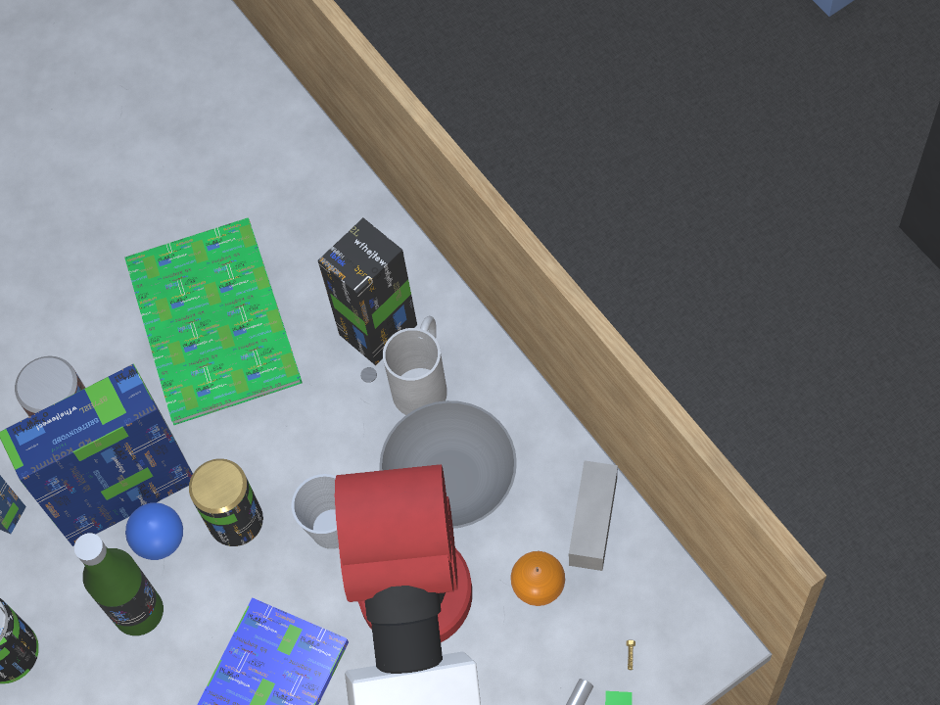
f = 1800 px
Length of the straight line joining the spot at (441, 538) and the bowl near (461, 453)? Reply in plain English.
I'd say 1.2ft.
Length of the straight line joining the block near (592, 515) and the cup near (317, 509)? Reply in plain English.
I'd say 1.1ft.
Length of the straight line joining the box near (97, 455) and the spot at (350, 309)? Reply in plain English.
I'd say 1.1ft.
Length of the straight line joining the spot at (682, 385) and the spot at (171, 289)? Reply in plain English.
I'd say 3.3ft.
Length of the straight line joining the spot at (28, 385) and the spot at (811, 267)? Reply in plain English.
I'd say 4.7ft.
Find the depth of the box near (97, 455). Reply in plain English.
About 6.5ft.
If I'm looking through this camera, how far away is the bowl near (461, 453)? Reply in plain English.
7.0ft from the camera.
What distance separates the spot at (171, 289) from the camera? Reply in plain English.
Around 7.4ft.
